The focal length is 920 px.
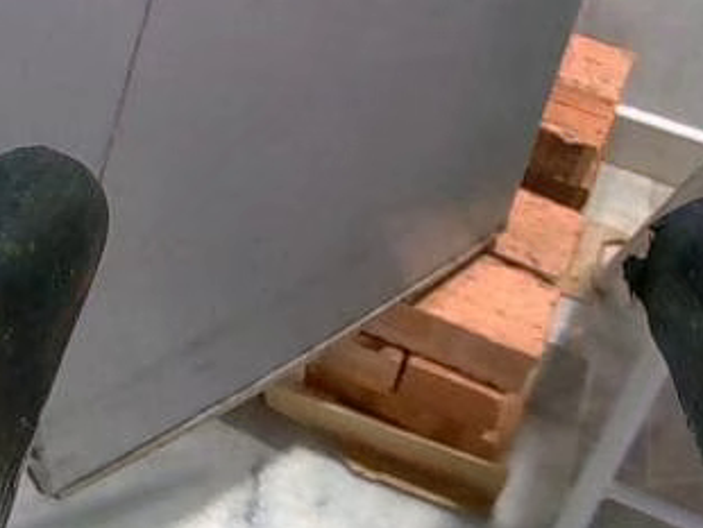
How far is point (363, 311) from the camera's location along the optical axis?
74.5 centimetres

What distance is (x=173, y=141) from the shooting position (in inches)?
17.71

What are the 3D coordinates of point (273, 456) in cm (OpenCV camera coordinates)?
(-7.7, 18.5, 89.2)

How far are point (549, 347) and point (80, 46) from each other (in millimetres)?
742

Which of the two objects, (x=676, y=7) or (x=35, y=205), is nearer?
(x=35, y=205)

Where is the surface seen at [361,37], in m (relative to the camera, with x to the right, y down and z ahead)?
(0.005, -0.130, 0.512)

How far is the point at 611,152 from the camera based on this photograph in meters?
1.183

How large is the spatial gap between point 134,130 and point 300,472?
0.533 meters

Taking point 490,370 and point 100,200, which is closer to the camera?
point 100,200

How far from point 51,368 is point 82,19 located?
0.312 meters

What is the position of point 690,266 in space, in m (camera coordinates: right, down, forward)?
(0.034, 0.000, 0.094)

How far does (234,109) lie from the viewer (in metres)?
0.469

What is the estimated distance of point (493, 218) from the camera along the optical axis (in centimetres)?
82.0

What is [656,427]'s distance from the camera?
62.3cm

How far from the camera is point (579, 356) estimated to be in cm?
101.2

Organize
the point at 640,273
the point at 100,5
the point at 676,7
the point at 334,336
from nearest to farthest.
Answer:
1. the point at 640,273
2. the point at 100,5
3. the point at 334,336
4. the point at 676,7

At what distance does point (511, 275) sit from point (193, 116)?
17.47 inches

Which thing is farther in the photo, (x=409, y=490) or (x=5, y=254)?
(x=409, y=490)

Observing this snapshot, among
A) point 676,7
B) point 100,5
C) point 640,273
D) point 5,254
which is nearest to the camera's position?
point 5,254

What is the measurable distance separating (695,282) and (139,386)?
52.3 centimetres

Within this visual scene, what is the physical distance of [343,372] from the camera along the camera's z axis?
85.6cm

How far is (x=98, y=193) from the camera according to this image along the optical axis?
100 mm
